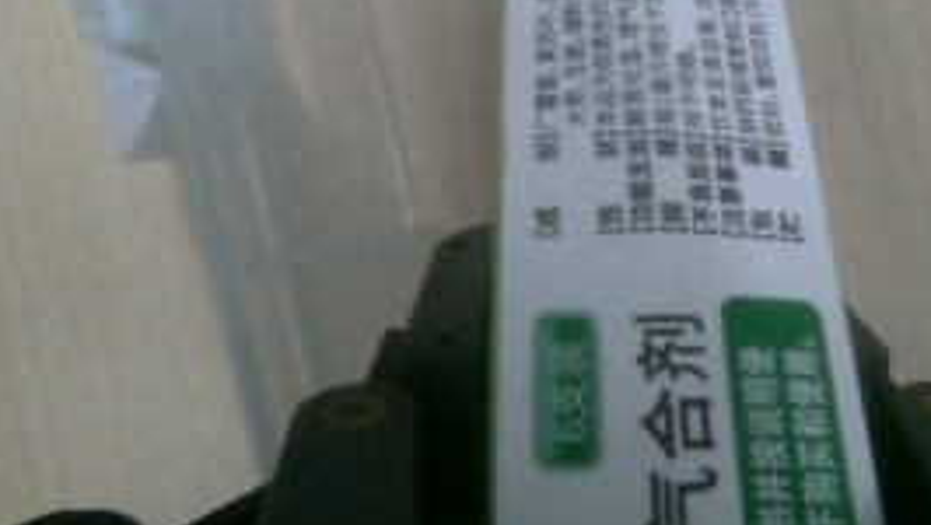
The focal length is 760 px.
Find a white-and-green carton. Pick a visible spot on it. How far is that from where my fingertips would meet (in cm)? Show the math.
Where the fingertips would meet: pixel (597, 278), depth: about 11.2 cm
White-and-green carton: pixel (691, 523), depth: about 6.3 cm
Ahead = object depth - fingertip depth = 6.3 - 11.2 = -4.9 cm
Right of the fingertips: about 0.4 cm
Down from the fingertips: about 1.7 cm
Straight-line distance = sqrt(ahead^2 + right^2 + down^2) = sqrt((-4.9)^2 + 0.4^2 + 1.7^2) = 5.2 cm
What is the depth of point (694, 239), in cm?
7.2
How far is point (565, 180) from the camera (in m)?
0.075
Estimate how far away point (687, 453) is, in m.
0.065
